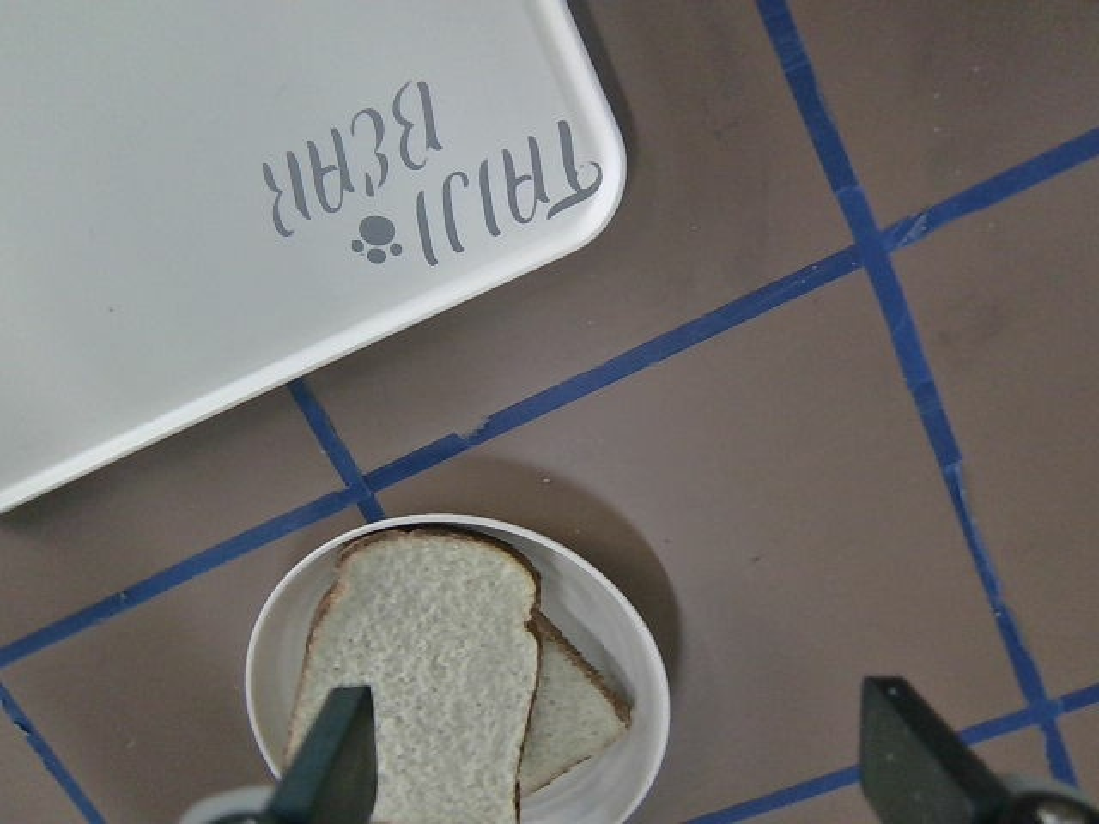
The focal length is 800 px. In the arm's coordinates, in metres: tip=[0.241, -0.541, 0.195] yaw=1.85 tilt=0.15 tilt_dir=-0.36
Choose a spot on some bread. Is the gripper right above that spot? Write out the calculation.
Bread: at (425, 617)
Going straight down, the gripper lands at: (620, 438)
Gap right in the picture ≈ -0.086 m
Gap up in the picture ≈ -0.073 m
Picture right, in the arm's axes = (cos(yaw), sin(yaw)) = (cos(1.85), sin(1.85)) = (-0.276, 0.961)
Picture up, in the arm's axes = (-sin(yaw), cos(yaw)) = (-0.961, -0.276)
Move = gap right × picture right + gap up × picture up = -0.086 × (-0.276, 0.961) + (-0.073) × (-0.961, -0.276) = (0.094, -0.062) m
Target = tip + move = (0.241, -0.541) + (0.094, -0.062) = (0.335, -0.603) m
Length of the move = √(0.094² + (-0.062)²) = 0.113 m
Lined up (within 0.02 m)? 0.113 ≥ 0.02, so no
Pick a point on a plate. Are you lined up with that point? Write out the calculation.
Plate: at (605, 788)
Going straight down, the gripper lands at: (620, 438)
Gap right in the picture ≈ -0.008 m
Gap up in the picture ≈ -0.176 m
Picture right, in the arm's axes = (cos(yaw), sin(yaw)) = (cos(1.85), sin(1.85)) = (-0.276, 0.961)
Picture up, in the arm's axes = (-sin(yaw), cos(yaw)) = (-0.961, -0.276)
Move = gap right × picture right + gap up × picture up = -0.008 × (-0.276, 0.961) + (-0.176) × (-0.961, -0.276) = (0.171, 0.041) m
Target = tip + move = (0.241, -0.541) + (0.171, 0.041) = (0.412, -0.500) m
Length of the move = √(0.171² + 0.041²) = 0.176 m
Lined up (within 0.02 m)? 0.176 ≥ 0.02, so no
